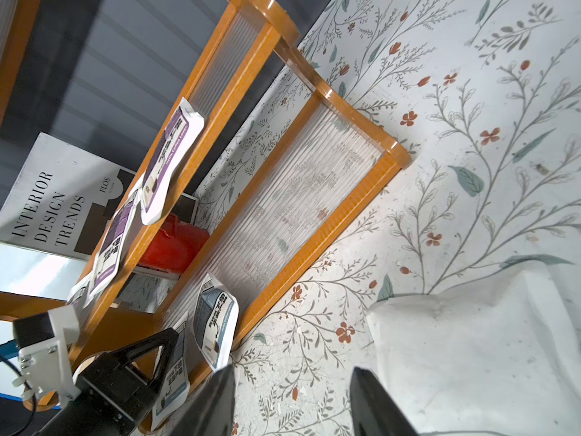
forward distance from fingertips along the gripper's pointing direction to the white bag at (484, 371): 5.3cm
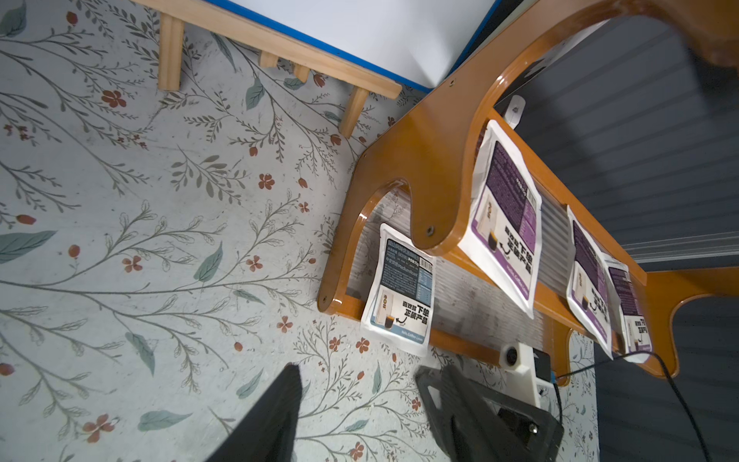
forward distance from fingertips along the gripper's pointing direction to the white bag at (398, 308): 15.7cm
